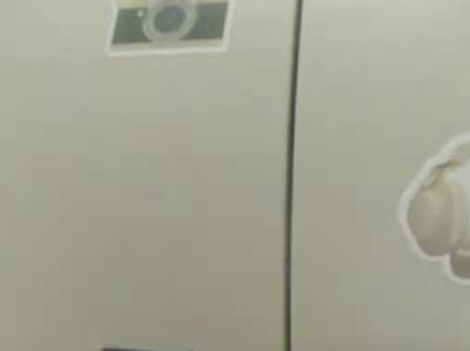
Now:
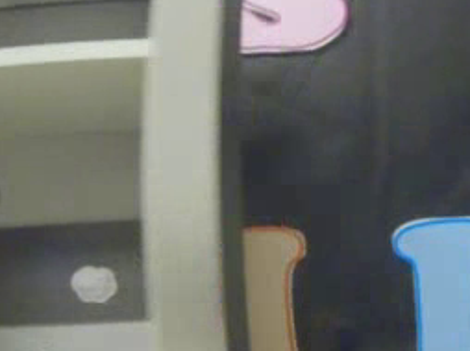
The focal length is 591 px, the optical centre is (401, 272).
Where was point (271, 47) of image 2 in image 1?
out of view
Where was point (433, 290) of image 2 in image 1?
out of view
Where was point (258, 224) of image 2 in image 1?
out of view
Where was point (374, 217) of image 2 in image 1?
out of view
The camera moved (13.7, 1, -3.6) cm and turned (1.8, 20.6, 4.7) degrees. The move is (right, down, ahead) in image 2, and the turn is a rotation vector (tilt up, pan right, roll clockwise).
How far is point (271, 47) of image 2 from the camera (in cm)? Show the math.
Same point in image 1: out of view, so can't triangulate
Depth by eye ~ 43.8 cm
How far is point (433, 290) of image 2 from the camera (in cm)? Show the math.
Same point in image 1: out of view, so can't triangulate
Depth by eye ~ 47.2 cm
